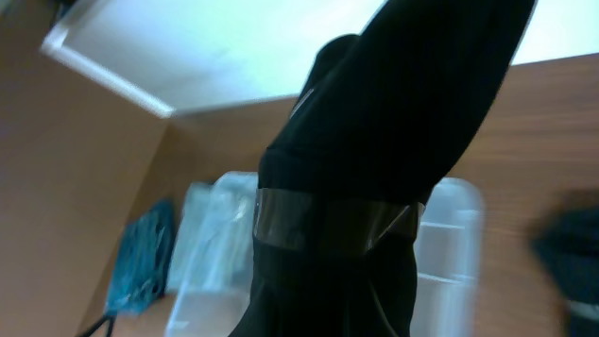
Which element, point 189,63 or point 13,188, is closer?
point 189,63

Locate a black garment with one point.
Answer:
(375, 187)

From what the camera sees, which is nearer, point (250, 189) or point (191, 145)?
point (250, 189)

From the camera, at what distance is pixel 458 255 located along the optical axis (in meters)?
0.380

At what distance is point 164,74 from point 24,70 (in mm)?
371

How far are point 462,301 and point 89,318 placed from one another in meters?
0.990

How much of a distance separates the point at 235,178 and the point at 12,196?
61.7cm

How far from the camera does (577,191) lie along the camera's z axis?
339 mm

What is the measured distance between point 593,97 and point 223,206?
599mm

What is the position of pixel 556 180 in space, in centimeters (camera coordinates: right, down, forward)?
(29.7, 1.4, 35.4)

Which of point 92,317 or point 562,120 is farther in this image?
point 92,317

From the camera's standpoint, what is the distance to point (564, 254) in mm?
324

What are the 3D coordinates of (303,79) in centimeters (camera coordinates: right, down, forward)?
(0.8, -18.6, 64.1)

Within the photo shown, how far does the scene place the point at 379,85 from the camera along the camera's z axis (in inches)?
2.92

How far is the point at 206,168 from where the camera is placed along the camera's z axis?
2.649 ft

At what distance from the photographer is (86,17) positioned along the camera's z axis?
0.660 metres

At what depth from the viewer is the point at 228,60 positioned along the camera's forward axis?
25.77 inches

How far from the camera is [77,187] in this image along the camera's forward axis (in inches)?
34.73
